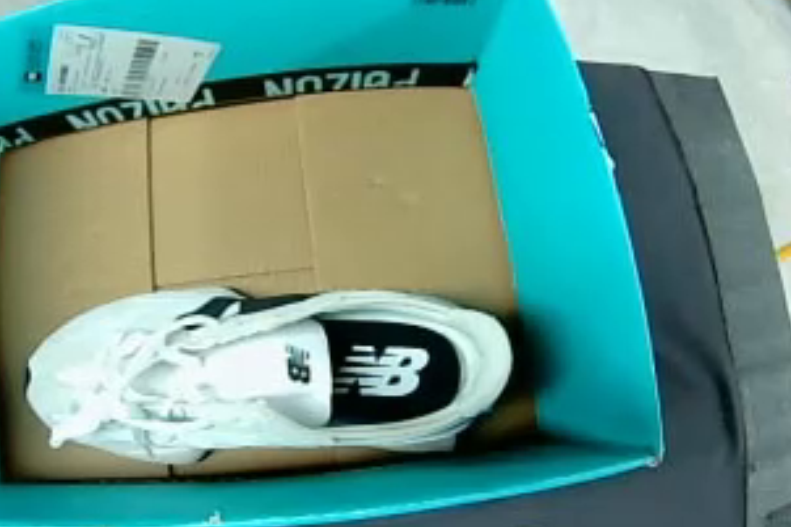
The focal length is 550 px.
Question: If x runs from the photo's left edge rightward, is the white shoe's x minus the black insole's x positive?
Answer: no

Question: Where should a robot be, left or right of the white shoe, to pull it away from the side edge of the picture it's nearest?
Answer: right

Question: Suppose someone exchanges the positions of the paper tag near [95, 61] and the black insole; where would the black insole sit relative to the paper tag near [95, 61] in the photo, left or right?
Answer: left

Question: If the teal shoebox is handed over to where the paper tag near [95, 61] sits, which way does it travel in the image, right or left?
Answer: left

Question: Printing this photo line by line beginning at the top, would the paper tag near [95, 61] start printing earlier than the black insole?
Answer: yes

